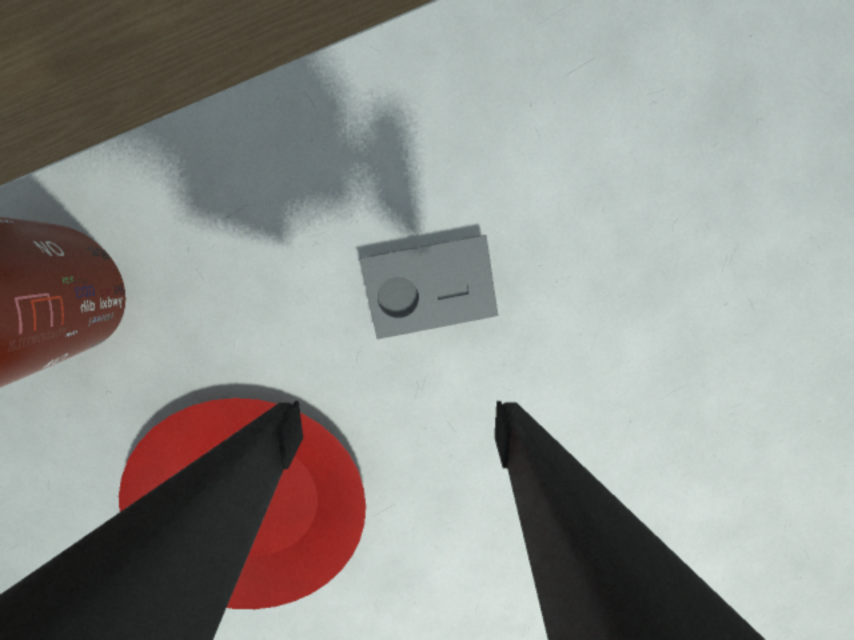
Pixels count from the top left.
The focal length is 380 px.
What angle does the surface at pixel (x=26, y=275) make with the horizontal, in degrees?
87 deg.

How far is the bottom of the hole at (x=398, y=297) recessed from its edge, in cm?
0.9 cm.

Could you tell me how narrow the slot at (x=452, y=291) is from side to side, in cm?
0.7 cm.

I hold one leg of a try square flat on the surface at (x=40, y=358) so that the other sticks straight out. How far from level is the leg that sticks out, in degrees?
4 deg.

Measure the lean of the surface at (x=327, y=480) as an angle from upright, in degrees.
69 deg.

